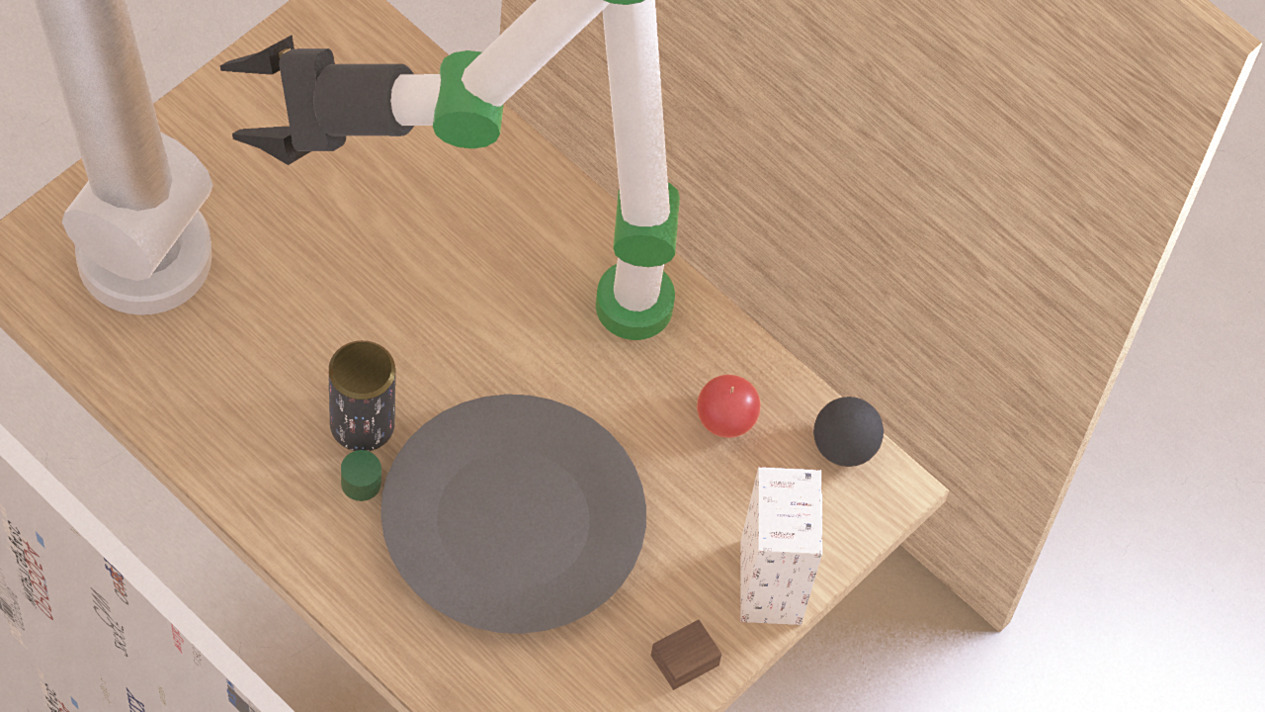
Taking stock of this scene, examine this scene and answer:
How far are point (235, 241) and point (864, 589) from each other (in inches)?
43.21

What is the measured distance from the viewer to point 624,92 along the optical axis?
2.916m

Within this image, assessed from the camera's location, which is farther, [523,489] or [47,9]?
[523,489]

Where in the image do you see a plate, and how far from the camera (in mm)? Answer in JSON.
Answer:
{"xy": [513, 513], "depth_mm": 3176}

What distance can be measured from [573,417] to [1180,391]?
4.158 feet

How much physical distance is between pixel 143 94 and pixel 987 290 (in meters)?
0.997

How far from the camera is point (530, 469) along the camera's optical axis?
320.1cm

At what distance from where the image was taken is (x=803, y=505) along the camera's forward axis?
3.023 meters

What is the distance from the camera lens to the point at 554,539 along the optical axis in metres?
3.166

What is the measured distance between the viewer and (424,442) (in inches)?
125.68

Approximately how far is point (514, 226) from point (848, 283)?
0.539 metres

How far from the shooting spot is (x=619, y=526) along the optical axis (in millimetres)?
3168

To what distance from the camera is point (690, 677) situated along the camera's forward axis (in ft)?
10.164

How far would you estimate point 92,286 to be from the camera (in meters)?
3.242

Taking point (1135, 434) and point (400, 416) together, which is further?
point (1135, 434)

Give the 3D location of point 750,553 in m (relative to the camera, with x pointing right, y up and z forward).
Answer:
(0.115, -0.192, 3.073)

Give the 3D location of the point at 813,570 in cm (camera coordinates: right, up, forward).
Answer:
(17.4, -20.5, 303.1)

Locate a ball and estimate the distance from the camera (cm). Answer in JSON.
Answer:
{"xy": [848, 431], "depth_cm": 317.7}
